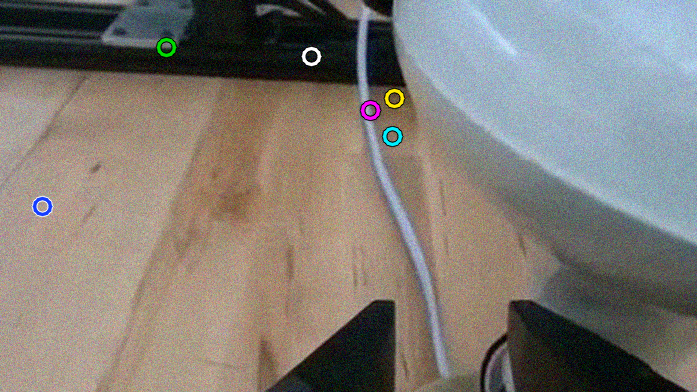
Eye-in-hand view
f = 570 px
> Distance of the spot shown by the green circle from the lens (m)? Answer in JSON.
{"value_m": 0.405}
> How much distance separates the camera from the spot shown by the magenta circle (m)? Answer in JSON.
{"value_m": 0.383}
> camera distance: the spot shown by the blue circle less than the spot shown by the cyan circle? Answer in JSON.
{"value": true}
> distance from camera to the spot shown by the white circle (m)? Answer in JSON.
{"value_m": 0.408}
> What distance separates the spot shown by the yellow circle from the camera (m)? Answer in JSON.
{"value_m": 0.400}
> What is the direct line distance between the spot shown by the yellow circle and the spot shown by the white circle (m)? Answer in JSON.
{"value_m": 0.066}
